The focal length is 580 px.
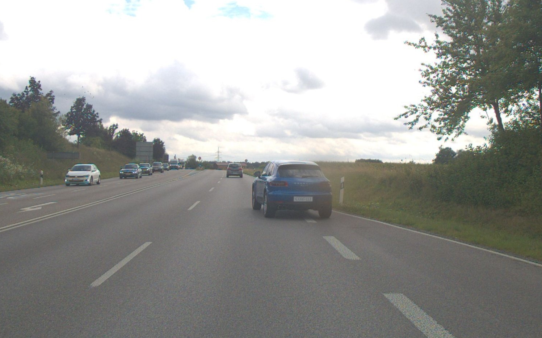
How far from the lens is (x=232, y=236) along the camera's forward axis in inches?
476

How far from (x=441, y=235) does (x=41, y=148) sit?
5189cm

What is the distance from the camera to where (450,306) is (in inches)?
247

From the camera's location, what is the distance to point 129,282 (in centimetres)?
752

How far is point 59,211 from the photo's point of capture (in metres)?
18.4

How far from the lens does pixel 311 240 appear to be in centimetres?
1191

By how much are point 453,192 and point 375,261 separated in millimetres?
11914

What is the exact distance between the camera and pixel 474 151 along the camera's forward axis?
70.4 feet

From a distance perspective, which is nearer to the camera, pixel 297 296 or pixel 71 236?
pixel 297 296

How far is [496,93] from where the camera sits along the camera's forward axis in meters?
18.9

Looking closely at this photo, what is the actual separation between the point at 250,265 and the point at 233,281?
46.8 inches

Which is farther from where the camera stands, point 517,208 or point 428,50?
point 428,50

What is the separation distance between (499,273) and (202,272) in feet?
13.8

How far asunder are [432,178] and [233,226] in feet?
35.0

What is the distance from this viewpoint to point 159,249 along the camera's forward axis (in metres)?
10.4

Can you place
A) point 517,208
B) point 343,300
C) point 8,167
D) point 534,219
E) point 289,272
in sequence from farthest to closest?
point 8,167, point 517,208, point 534,219, point 289,272, point 343,300

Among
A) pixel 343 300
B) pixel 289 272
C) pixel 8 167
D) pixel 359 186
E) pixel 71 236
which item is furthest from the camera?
pixel 8 167

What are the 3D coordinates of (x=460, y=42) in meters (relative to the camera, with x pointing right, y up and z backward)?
(7.32, 4.63, -22.54)

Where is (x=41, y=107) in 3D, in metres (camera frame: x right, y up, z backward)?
(-22.74, 5.82, -57.58)

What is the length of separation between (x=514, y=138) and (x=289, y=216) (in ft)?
29.9

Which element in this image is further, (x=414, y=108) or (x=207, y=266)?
(x=414, y=108)

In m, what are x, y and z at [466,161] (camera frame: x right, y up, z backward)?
(7.03, 0.25, -21.08)

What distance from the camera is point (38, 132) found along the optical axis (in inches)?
2302
